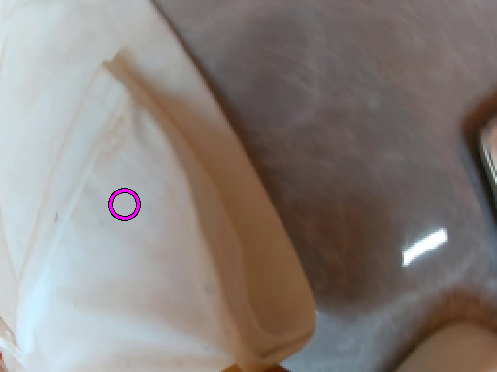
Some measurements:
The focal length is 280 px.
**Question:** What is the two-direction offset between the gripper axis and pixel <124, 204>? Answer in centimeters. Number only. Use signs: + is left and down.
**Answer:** [5.5, -4.1]

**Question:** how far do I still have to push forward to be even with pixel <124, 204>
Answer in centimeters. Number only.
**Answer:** 4.6

